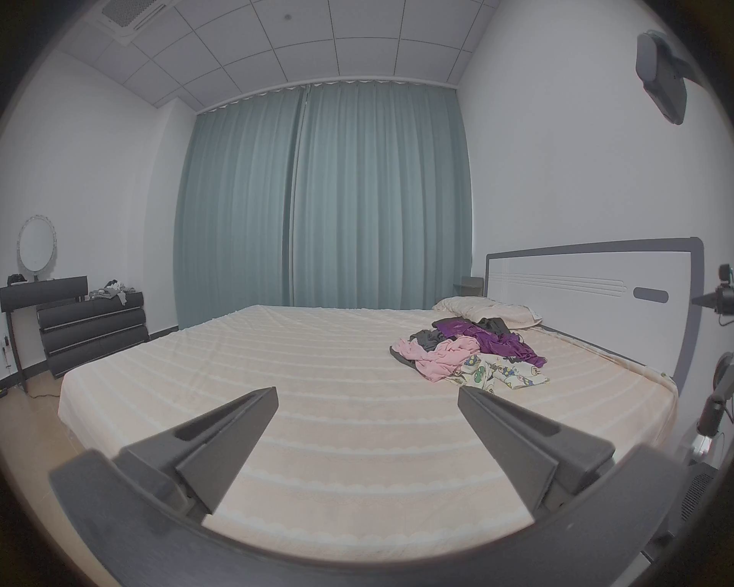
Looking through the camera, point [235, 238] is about 1.73 m away.
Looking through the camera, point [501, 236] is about 1.30 m away.
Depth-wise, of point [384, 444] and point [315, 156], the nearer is point [384, 444].
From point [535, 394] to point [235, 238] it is 2.36 m.
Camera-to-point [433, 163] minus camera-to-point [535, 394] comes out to 1.29 m.
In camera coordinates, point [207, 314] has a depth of 1.83 m.
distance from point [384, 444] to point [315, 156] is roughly 2.15 m
